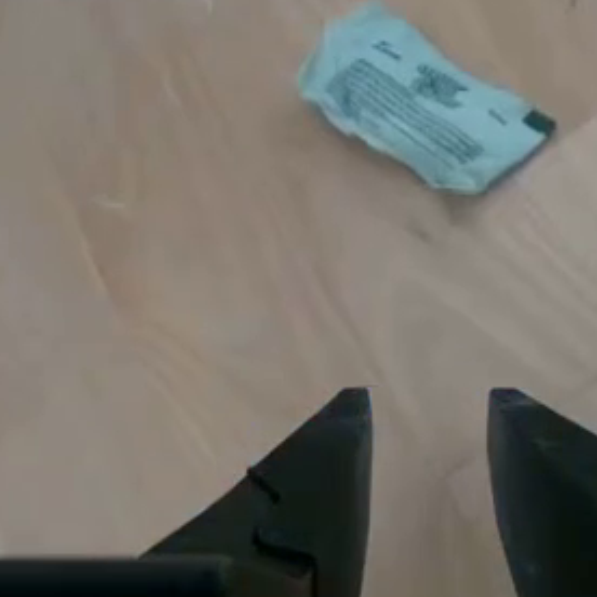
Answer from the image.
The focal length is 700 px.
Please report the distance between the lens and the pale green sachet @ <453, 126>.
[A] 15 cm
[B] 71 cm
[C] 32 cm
[A] 15 cm
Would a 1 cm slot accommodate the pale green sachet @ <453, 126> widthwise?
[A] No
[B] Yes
[A] No
